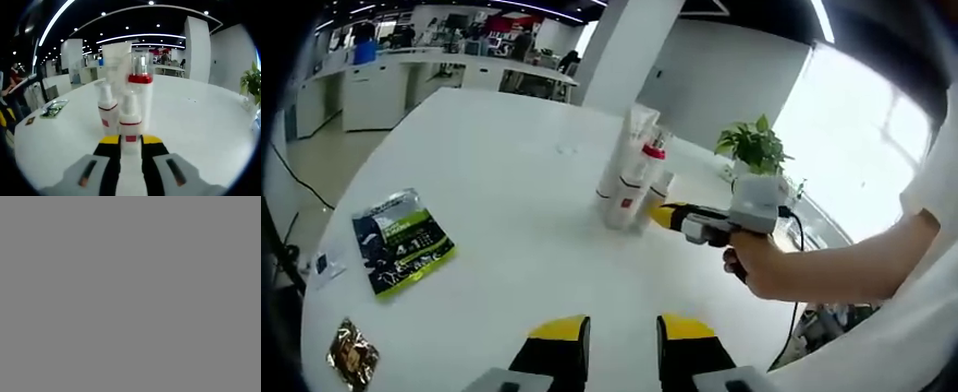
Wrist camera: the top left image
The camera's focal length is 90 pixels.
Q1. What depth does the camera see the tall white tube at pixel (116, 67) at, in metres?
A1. 0.140

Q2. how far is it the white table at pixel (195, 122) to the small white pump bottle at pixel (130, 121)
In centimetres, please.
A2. 21.7

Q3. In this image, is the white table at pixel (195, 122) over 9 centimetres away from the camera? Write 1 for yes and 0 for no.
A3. 1

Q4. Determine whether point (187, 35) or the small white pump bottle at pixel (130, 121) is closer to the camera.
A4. small white pump bottle at pixel (130, 121)

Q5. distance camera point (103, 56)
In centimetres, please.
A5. 14.3

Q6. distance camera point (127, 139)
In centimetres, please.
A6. 10.7

